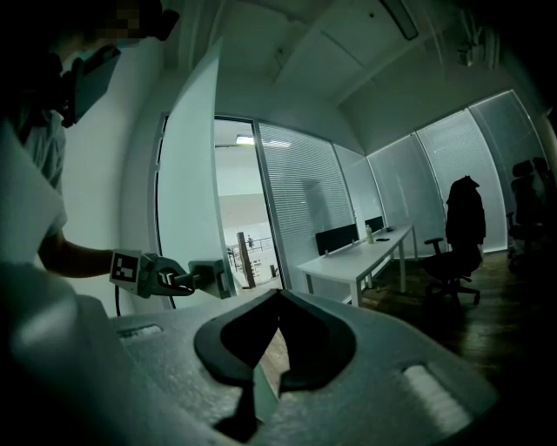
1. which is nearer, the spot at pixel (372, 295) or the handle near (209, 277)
the handle near (209, 277)
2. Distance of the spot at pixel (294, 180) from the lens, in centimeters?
129.4cm
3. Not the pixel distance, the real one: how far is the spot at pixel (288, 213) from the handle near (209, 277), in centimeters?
99.6cm
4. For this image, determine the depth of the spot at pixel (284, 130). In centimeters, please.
136.3cm
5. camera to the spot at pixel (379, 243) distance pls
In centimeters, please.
115.1cm
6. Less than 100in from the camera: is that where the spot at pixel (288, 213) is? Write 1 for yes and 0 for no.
1
